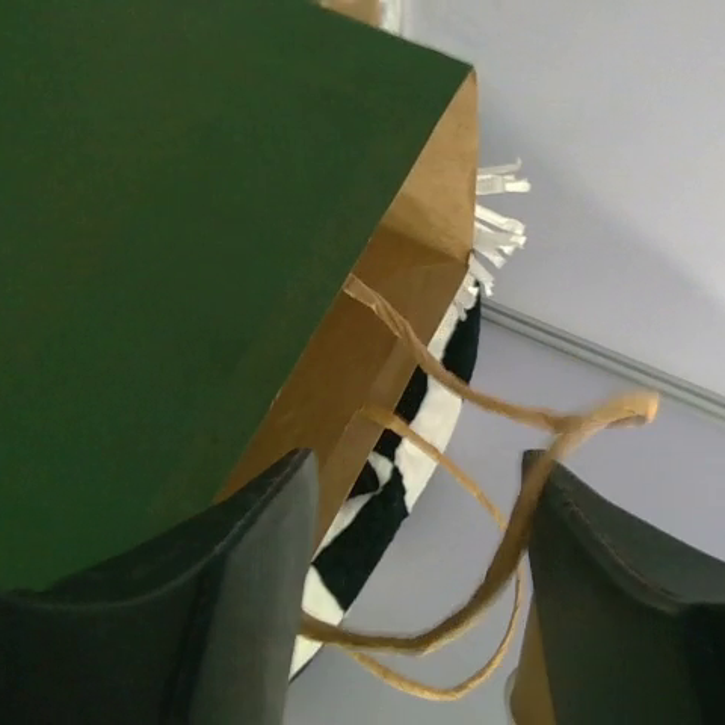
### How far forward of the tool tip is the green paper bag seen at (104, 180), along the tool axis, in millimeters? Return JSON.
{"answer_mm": 52}

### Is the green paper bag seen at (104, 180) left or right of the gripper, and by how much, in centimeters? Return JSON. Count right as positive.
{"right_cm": -7.6}

